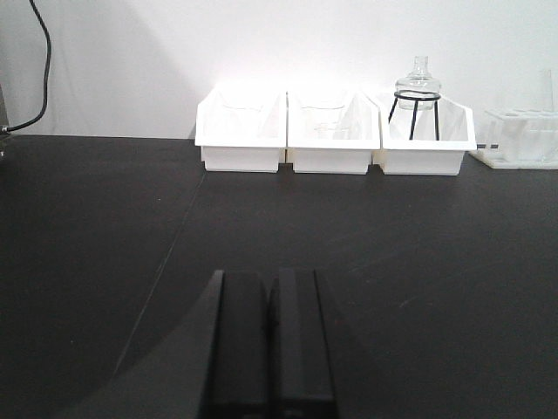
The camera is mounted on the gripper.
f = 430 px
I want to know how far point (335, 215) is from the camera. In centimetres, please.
59.1 centimetres from the camera.
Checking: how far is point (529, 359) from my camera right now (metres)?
Around 0.355 metres.
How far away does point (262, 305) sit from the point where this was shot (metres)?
About 0.101 metres from the camera.
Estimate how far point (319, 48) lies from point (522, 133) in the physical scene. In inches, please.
Somewhere around 15.9 inches.
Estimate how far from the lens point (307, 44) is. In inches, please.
Looks like 33.4 inches.
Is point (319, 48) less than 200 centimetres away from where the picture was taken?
Yep
